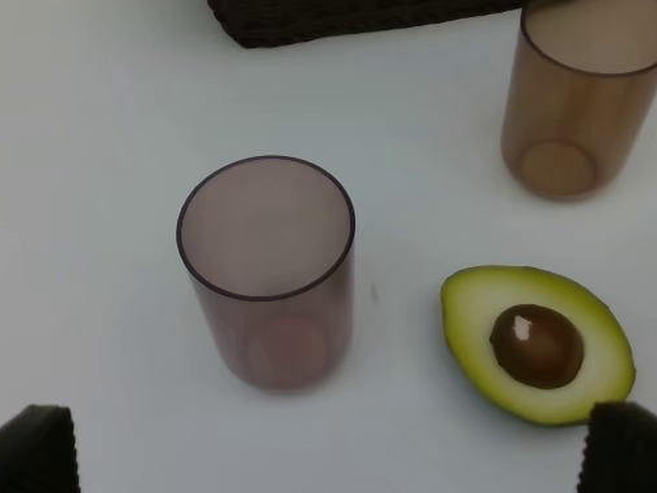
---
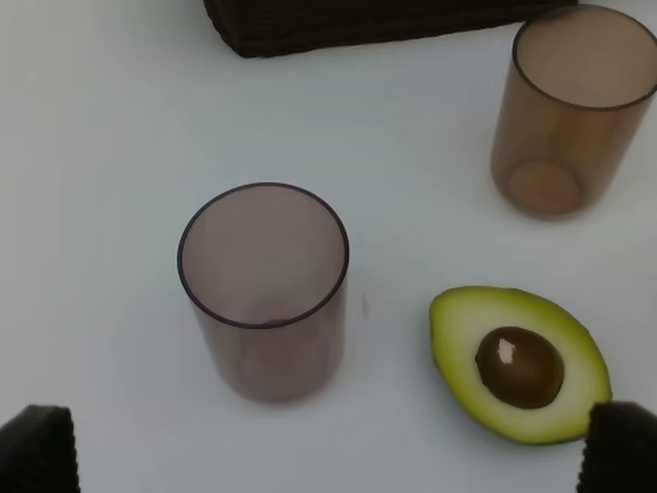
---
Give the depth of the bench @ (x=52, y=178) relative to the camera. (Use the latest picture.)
47.5 centimeters

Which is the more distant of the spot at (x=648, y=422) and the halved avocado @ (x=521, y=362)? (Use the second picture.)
The halved avocado @ (x=521, y=362)

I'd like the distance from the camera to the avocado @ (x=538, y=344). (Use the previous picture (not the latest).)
34.5 centimeters

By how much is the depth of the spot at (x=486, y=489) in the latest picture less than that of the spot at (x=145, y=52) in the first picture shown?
14.1 centimeters

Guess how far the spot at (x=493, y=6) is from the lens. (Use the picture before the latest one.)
52.1 centimeters

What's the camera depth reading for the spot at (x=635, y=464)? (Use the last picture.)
10.3 centimeters

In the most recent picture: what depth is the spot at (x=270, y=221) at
37.1 centimeters

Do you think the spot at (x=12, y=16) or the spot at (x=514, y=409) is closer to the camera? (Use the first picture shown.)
The spot at (x=514, y=409)

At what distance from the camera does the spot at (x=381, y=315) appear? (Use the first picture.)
40.7 centimeters

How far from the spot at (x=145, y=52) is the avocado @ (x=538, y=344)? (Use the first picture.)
32.0 centimeters

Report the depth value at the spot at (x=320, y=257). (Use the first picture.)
37.6 centimeters

